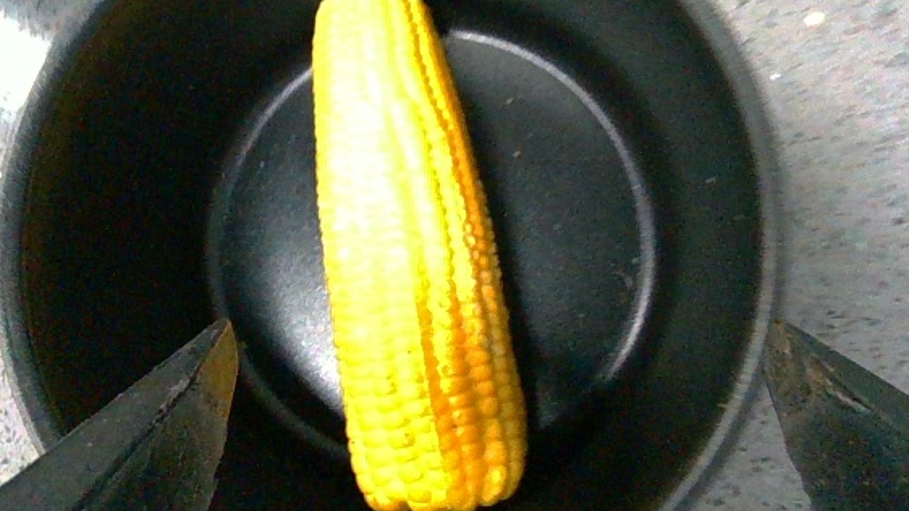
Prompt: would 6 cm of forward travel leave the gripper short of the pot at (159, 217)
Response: Yep

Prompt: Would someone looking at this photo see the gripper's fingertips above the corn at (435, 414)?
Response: Yep

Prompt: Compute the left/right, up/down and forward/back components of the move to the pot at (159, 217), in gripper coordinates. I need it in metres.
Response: 0.095 m left; 0.038 m down; 0.095 m forward

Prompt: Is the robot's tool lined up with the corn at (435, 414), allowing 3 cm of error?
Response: Nope

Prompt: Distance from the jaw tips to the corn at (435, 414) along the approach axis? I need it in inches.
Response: ~1.5 in

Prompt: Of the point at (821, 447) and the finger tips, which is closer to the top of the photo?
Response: The finger tips

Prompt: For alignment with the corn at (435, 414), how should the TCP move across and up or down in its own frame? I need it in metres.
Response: 0.008 m left; 0.063 m down

